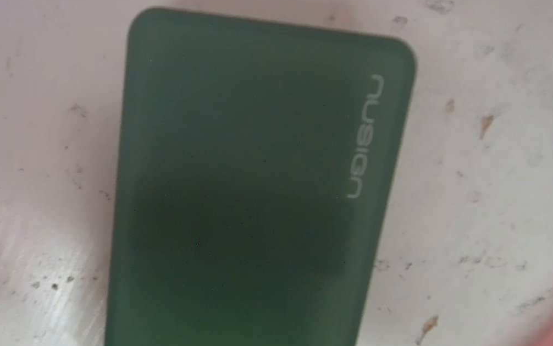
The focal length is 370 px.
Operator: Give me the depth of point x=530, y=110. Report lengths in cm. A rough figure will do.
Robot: around 13 centimeters
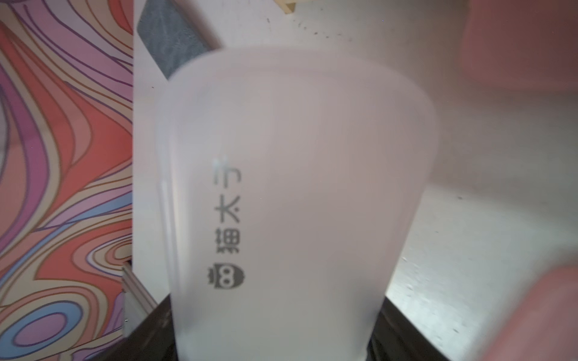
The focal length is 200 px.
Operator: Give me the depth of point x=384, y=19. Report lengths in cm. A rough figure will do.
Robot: around 15 centimeters
